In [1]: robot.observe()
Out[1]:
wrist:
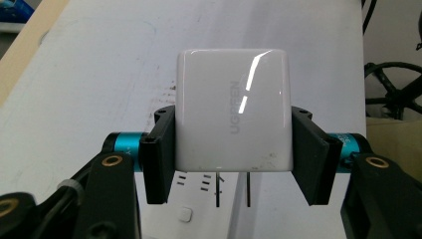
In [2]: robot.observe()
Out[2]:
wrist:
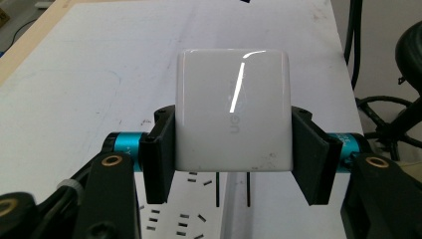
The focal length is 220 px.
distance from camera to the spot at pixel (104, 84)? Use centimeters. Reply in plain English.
Close to 32 centimetres.
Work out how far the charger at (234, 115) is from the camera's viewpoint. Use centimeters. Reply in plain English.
9 centimetres or so.
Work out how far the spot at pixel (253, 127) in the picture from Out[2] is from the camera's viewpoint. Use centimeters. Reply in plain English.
9 centimetres from the camera.
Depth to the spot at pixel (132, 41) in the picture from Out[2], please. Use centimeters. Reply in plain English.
Its depth is about 38 centimetres.
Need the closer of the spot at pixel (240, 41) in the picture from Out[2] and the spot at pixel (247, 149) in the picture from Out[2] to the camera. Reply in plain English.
That's the spot at pixel (247, 149) in the picture from Out[2].
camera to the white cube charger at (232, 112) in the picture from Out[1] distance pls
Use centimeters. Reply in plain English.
Somewhere near 9 centimetres.
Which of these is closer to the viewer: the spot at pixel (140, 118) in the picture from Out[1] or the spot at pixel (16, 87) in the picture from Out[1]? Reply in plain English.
the spot at pixel (140, 118) in the picture from Out[1]
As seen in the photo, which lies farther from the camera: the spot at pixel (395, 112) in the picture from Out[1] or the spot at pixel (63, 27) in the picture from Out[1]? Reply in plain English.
The more distant is the spot at pixel (395, 112) in the picture from Out[1].
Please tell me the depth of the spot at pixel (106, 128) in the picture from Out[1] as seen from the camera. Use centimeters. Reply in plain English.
29 centimetres from the camera.
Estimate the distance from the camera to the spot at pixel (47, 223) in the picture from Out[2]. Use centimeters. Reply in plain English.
I'd say 6 centimetres.
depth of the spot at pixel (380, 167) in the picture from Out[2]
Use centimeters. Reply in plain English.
Its depth is about 7 centimetres.
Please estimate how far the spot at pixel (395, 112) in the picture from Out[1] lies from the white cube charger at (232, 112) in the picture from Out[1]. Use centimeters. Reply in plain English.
Just about 97 centimetres.
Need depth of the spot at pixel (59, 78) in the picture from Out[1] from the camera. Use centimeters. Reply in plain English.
About 34 centimetres from the camera.
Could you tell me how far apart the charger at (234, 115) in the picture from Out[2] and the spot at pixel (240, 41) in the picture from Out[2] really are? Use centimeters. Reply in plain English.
Straight line: 28 centimetres.
